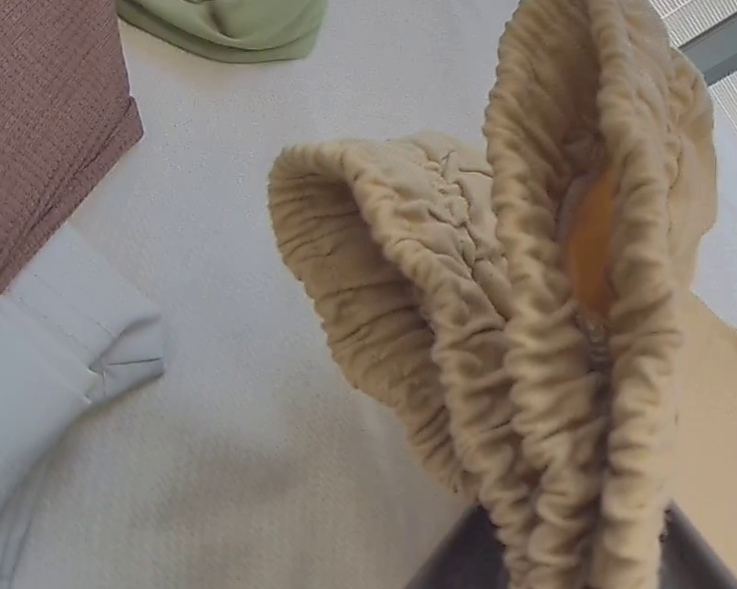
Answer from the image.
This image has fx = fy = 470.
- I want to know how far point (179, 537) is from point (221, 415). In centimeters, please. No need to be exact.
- Close to 3cm.
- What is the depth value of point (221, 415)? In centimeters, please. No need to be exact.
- Looks like 13cm.
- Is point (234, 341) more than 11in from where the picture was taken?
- no
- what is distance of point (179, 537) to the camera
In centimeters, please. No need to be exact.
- Estimated at 12cm.
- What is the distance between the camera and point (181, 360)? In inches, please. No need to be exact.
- Roughly 5in.
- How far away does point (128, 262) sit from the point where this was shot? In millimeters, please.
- Maybe 129mm.
